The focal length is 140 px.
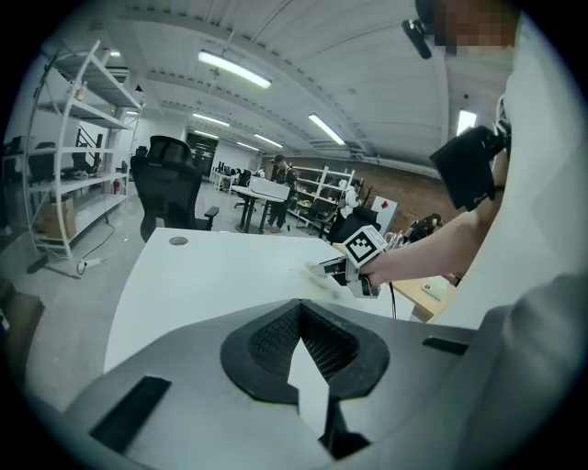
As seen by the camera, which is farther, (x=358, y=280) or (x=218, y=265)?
(x=218, y=265)

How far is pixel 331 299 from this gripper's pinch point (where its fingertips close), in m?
0.286

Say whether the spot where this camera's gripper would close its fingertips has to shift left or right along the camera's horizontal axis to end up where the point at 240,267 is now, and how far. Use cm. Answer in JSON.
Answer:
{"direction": "left", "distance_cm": 16.4}

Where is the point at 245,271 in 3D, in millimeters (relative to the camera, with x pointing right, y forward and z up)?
(-138, 351, -104)

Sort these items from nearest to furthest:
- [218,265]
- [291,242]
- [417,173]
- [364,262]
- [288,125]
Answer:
1. [364,262]
2. [218,265]
3. [291,242]
4. [417,173]
5. [288,125]

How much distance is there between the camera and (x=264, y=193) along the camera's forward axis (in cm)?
230.7

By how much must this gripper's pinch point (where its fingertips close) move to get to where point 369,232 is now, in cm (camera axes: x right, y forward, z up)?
(14.8, 17.1, 5.3)

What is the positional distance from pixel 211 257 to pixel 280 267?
20.4 cm

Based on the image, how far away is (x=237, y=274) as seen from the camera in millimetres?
329

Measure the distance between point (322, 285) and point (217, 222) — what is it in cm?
269.0

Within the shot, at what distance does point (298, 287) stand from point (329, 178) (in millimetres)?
4504

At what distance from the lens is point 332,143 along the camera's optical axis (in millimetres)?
3807

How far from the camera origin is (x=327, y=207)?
3.972 m

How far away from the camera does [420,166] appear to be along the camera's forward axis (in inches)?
94.31

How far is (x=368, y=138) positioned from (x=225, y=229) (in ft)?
12.664

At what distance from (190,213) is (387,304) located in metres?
1.140

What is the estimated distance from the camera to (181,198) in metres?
0.685

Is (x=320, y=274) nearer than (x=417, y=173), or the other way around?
(x=320, y=274)

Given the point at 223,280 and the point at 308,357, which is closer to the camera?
the point at 308,357

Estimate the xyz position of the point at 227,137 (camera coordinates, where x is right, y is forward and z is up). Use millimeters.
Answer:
(-2918, 4750, 3970)

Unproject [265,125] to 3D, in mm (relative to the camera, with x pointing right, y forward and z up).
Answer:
(-1109, 3983, 3663)

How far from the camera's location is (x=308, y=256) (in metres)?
0.563

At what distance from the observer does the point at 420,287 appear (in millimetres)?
605

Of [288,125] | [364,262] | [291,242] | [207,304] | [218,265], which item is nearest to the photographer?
[207,304]

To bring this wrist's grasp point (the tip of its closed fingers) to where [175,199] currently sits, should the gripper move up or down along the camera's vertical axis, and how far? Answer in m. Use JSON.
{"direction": "up", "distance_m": 0.253}

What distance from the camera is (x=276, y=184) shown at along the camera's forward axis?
2326 millimetres

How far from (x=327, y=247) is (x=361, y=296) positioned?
46.2cm
